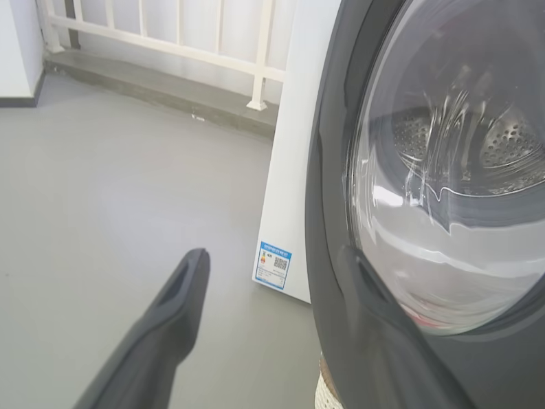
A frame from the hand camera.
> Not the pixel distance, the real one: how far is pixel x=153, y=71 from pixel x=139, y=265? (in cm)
The distance is about 124 cm.
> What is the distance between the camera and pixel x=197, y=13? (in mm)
Depth: 1452 mm.
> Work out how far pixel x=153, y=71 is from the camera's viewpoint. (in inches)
Its depth is about 66 in.
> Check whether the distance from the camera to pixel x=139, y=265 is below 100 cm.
Yes.
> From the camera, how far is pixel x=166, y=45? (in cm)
Pixel x=166, y=45 sits about 155 cm away.
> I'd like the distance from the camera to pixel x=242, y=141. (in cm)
Depth: 144 cm.
